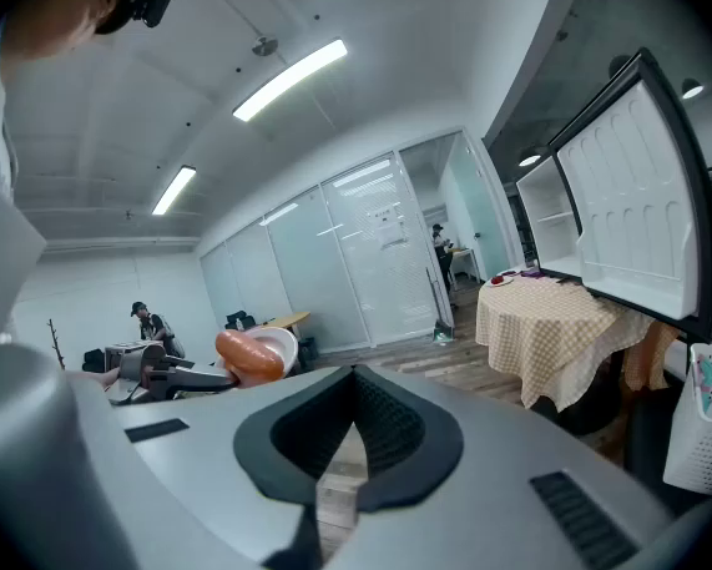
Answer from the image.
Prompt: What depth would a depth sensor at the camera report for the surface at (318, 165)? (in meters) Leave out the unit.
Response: 2.12

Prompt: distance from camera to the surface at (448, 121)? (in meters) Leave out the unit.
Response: 1.56

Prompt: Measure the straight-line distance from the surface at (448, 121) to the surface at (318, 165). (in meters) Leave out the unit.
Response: 1.64

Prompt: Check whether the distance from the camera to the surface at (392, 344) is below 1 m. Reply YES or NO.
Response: NO.

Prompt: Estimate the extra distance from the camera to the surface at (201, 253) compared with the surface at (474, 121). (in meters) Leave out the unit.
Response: 1.68

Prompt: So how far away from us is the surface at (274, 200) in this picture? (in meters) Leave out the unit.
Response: 2.40

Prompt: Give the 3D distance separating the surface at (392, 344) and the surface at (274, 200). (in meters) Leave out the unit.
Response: 2.48

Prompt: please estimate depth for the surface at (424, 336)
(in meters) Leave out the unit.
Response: 2.07

